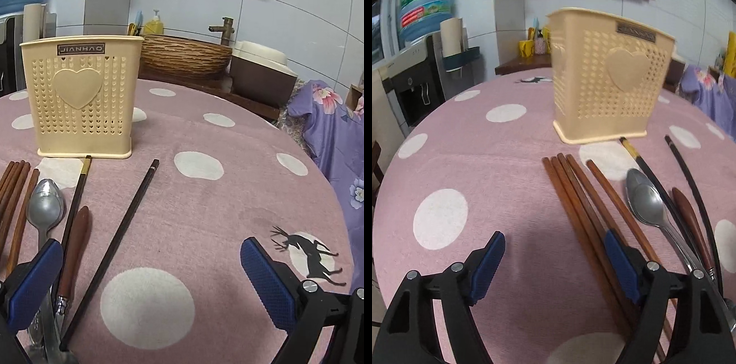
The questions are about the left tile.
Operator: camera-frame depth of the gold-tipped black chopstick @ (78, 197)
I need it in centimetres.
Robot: The depth is 21.0 centimetres.
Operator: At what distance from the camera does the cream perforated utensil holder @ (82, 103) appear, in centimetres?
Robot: The camera is 22.3 centimetres from the cream perforated utensil holder @ (82, 103).
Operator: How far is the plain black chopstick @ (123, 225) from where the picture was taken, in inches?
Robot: 7.7 inches or so.
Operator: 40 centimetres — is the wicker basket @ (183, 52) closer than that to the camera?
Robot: no
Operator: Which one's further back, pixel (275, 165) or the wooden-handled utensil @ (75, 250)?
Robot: Pixel (275, 165), it's more distant.
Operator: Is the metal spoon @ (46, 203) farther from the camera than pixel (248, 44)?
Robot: no
